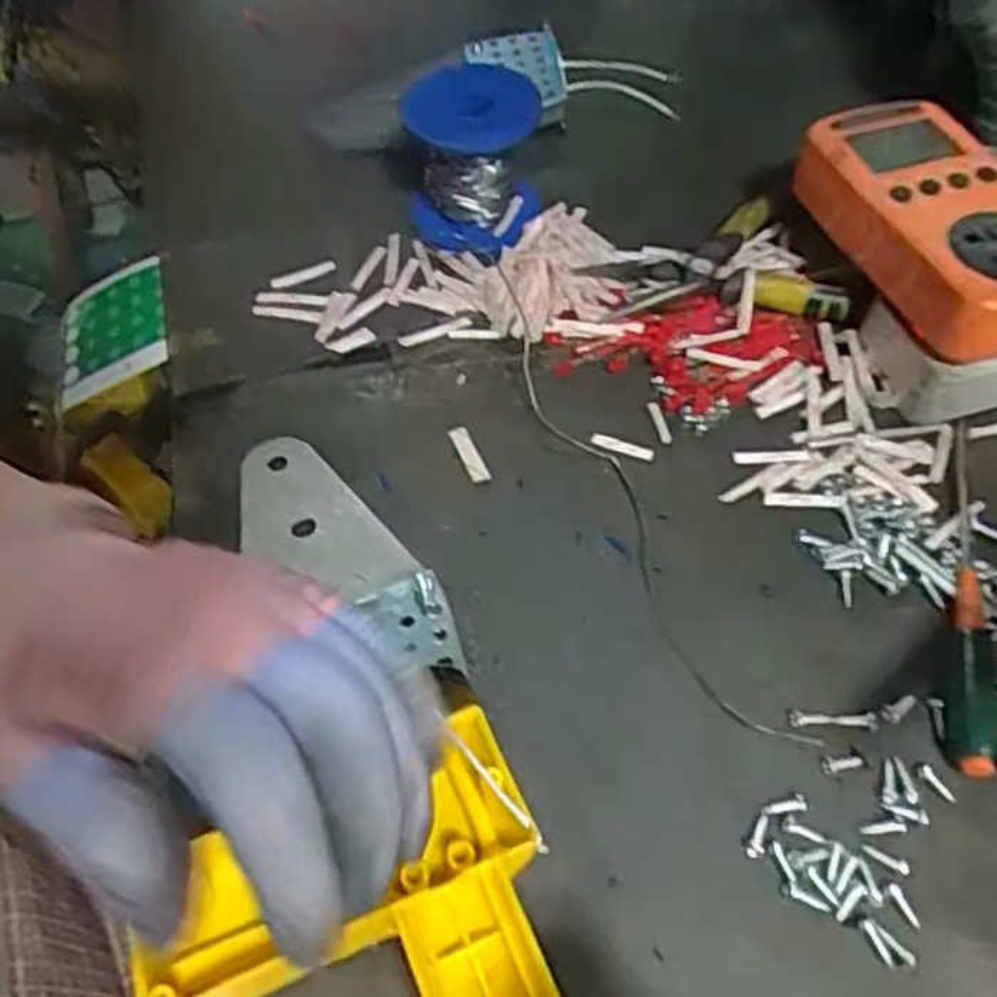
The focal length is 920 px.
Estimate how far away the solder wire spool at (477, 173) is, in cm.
43.5
